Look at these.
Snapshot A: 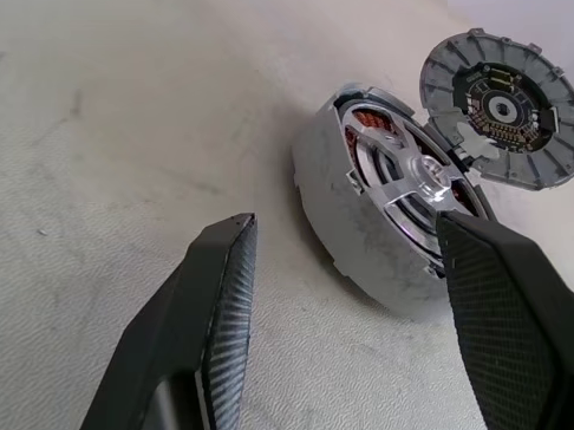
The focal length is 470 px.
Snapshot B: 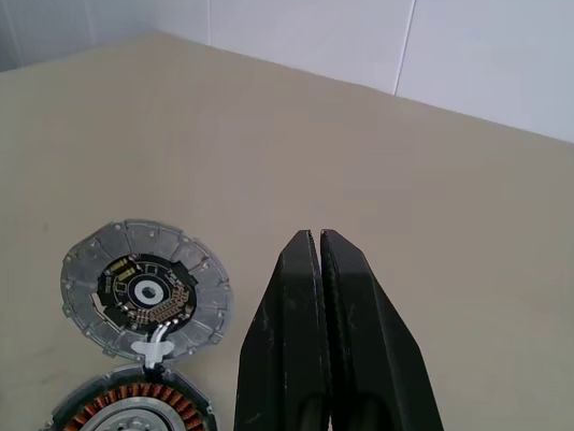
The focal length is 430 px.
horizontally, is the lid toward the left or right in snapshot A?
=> right
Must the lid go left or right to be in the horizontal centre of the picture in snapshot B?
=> right
